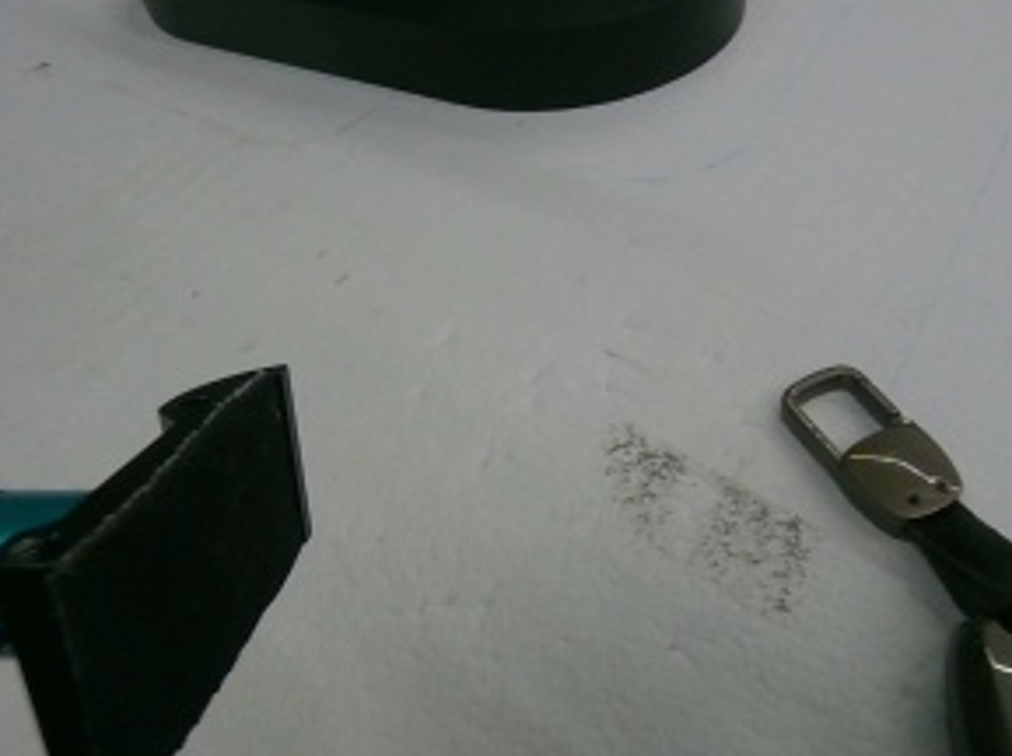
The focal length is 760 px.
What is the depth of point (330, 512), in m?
0.171
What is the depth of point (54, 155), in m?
0.279
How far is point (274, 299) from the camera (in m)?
0.217
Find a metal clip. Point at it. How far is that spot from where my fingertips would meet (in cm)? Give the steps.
Where the fingertips would meet: pixel (640, 407), depth ~ 11.2 cm
Metal clip: pixel (894, 470), depth ~ 15.7 cm
Ahead = object depth - fingertip depth = 15.7 - 11.2 = 4.5 cm
Right of the fingertips ~ 5.6 cm
Down from the fingertips ~ 1.6 cm
Straight-line distance = sqrt(ahead**2 + right**2 + down**2) = sqrt(4.5**2 + 5.6**2 + 1.6**2) = 7.4 cm
